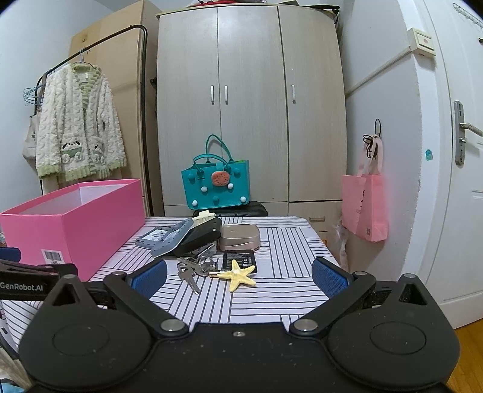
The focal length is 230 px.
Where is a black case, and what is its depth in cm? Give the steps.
Position in the image: (254, 209)
Endpoints: (214, 208), (265, 208)
Apparent size = 265 - 214 = 51 px
True size ≈ 24.4 cm
Distance = focal length * true size / apparent size = 230 * 24.4 / 51 = 110.0 cm
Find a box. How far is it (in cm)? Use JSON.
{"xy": [79, 224], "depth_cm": 27.1}
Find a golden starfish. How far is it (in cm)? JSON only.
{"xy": [237, 274], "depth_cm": 29.1}
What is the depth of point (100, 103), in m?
1.03
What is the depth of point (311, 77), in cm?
105.3
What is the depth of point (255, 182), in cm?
122.7
